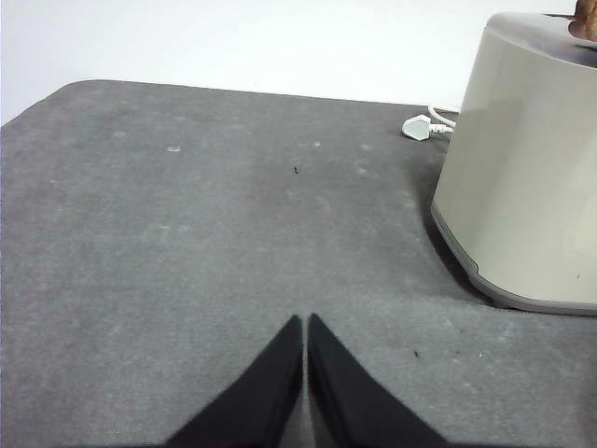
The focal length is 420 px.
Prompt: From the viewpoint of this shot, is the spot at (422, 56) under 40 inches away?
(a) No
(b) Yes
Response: b

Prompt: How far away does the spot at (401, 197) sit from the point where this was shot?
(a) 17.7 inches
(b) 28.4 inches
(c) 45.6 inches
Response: a

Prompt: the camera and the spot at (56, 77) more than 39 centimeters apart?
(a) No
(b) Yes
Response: b

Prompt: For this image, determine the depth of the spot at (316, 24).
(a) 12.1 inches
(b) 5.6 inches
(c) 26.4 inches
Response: c

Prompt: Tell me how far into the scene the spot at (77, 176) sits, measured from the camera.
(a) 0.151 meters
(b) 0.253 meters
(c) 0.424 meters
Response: c

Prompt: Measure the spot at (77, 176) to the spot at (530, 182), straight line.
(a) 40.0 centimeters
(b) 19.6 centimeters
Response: a

